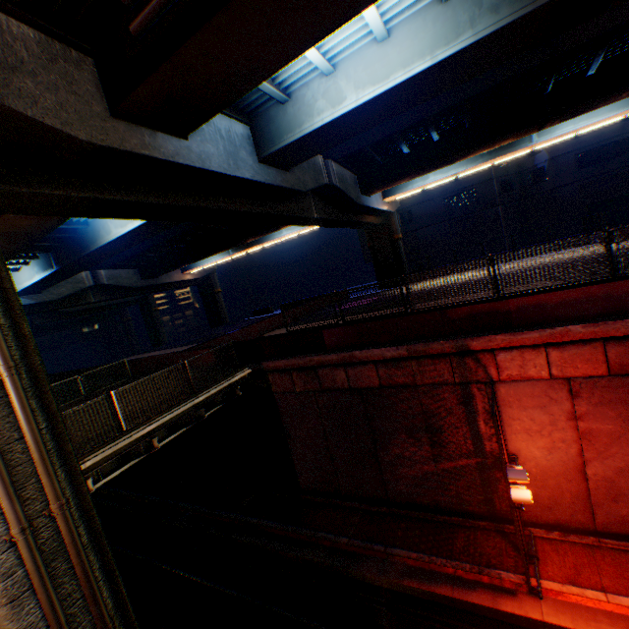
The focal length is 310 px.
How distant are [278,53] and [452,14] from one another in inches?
202

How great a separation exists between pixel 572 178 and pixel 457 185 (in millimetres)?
10739

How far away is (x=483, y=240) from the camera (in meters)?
36.9

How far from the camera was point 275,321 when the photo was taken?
76.5ft

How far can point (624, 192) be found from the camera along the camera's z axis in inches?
1208

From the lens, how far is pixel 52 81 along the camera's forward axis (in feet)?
20.6

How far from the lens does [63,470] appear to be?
592 cm

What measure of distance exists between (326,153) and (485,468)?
17.2m

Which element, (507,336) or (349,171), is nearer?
(507,336)

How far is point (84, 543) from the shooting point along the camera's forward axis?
5715mm

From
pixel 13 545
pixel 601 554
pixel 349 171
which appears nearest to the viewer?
pixel 13 545

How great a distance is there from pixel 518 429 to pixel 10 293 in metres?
13.0

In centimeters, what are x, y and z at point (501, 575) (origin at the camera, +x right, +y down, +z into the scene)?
(510, 711, 857)

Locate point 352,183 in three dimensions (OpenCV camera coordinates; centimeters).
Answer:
(245, -851, 2039)

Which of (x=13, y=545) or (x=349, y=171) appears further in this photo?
(x=349, y=171)

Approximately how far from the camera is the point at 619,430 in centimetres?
811

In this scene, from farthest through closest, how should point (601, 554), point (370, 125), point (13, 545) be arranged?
point (370, 125)
point (601, 554)
point (13, 545)

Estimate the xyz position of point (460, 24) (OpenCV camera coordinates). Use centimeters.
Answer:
(380, -755, 818)

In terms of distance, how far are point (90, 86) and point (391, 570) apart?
48.9ft

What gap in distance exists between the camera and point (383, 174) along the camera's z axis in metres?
20.4

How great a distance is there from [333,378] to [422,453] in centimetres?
394

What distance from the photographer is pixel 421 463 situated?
430 inches
